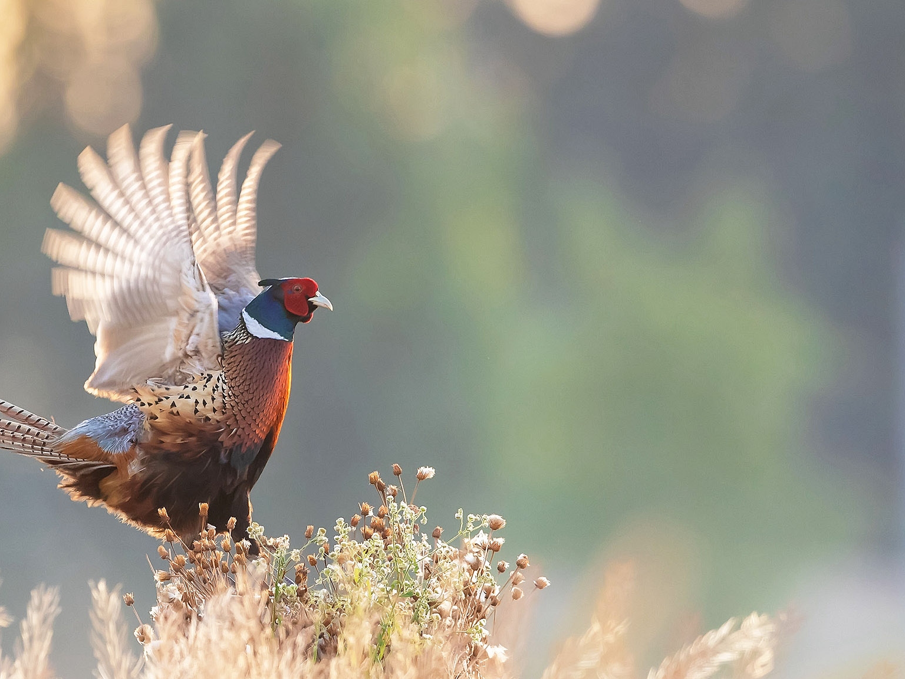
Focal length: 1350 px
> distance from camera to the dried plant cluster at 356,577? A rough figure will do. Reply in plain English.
Around 1.5 metres.
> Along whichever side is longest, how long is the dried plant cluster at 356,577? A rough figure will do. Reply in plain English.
It's 0.5 metres long.
